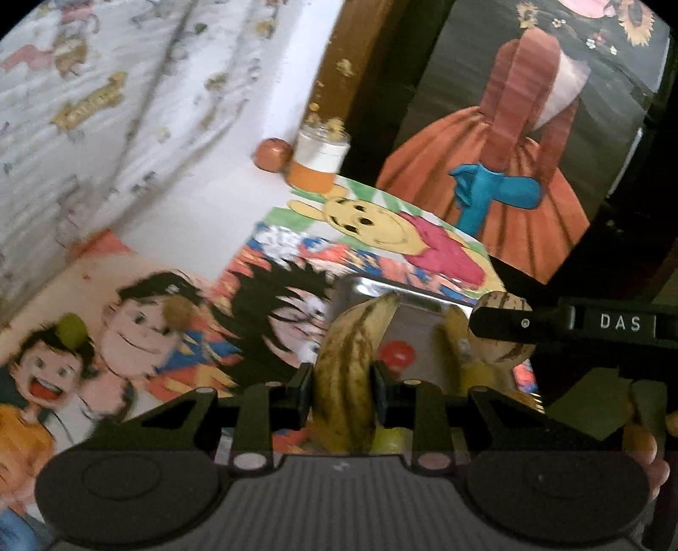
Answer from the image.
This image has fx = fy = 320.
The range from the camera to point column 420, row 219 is 56.0 centimetres.
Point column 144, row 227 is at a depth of 30.0 centimetres.
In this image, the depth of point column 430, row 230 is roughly 54.1 centimetres.
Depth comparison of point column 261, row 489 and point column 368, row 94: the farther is point column 368, row 94.
